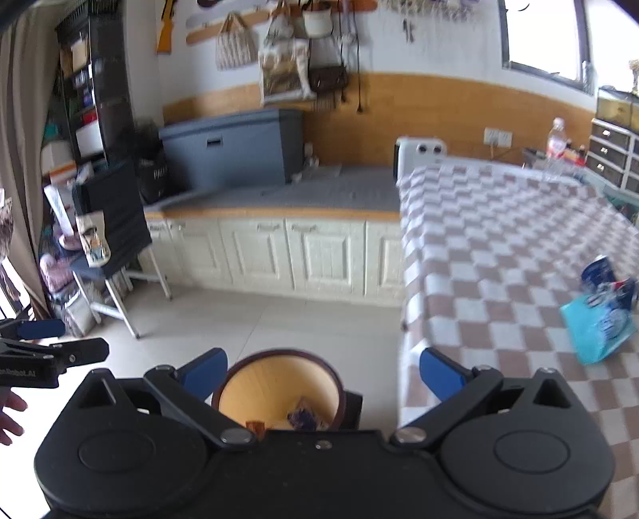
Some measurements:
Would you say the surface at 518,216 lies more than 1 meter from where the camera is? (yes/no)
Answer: No.
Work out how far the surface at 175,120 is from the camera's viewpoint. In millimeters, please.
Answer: 1630 millimeters.
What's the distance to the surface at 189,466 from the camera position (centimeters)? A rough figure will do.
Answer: 4 centimeters.
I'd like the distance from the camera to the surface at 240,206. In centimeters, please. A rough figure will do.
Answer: 125 centimeters.
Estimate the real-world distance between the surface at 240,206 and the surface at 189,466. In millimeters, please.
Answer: 1303 millimeters.
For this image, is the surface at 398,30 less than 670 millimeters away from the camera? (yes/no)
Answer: No.
